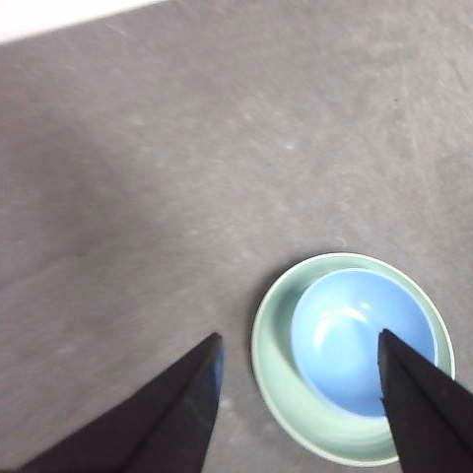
**Moving left or right — which one takes the gripper away from the green plate at column 348, row 439?**
left

**If the robot's other arm moved the blue bowl at column 341, row 314 into line with this gripper, toward which side of the image would it move it?**
left

**To put the green plate at column 348, row 439 at the blue bowl at column 341, row 314, which way in the frame must it move? Answer with up or down.**
up

